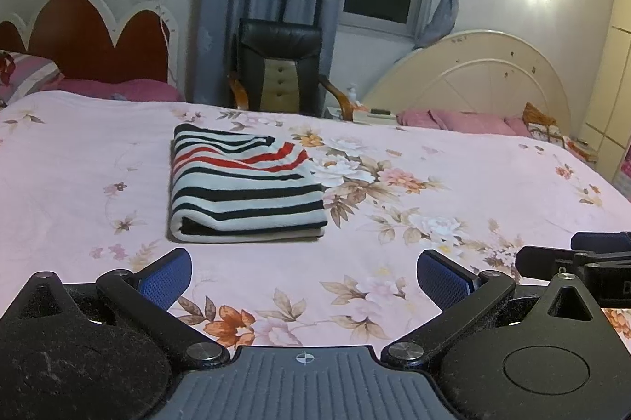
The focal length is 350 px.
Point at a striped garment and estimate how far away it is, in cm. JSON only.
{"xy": [237, 186], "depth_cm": 49.2}
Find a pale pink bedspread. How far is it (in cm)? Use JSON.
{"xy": [61, 184], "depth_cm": 46.8}
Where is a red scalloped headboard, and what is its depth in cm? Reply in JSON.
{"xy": [71, 35], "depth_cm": 157.1}
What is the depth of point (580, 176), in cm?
82.6
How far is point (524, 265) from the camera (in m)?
0.168
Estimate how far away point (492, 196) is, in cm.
66.7
